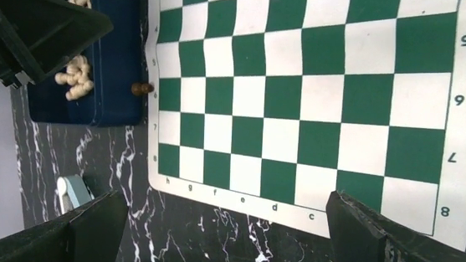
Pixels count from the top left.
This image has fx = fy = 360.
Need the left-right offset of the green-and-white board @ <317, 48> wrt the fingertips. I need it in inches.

right: 2.7 inches

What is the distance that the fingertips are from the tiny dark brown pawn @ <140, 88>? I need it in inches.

12.2 inches

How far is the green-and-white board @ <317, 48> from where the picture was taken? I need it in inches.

11.4 inches

